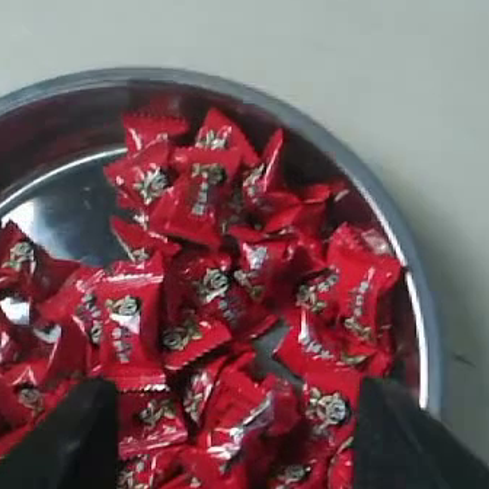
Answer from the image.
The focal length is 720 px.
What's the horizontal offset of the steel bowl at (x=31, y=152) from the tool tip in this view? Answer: left: 3.4 in
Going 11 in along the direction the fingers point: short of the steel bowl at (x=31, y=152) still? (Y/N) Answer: N
